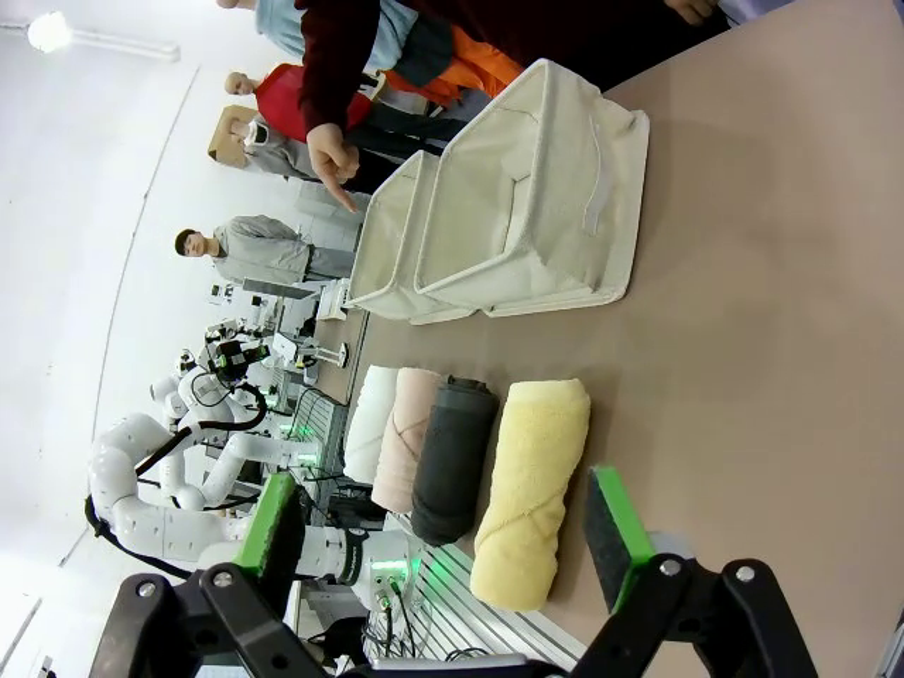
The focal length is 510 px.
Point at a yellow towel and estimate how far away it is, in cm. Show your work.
Pixel: (533, 488)
Edge pixels: (491, 483), (564, 499)
Size in the image = sqrt((564 - 491)^2 + (499 - 483)^2) = 75 px
Real size: about 7.0 cm
Depth = focal length * real size / size in the image = 510 * 7.0 / 75 = 47.6 cm
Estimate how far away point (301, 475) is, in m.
2.066
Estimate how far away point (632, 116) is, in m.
0.488
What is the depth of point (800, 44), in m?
0.314
